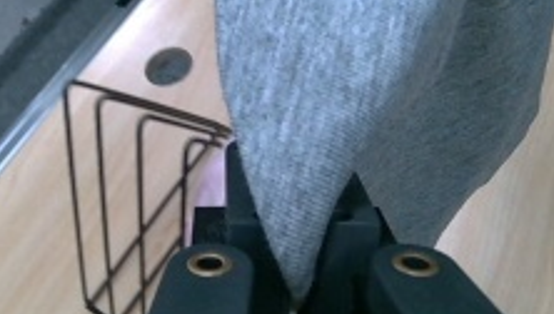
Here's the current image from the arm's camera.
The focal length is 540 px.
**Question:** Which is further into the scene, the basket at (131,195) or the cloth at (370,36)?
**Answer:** the basket

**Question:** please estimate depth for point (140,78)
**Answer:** 0.531 m

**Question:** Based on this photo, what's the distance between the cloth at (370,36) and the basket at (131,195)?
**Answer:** 0.411 m

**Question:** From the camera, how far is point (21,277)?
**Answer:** 0.435 m

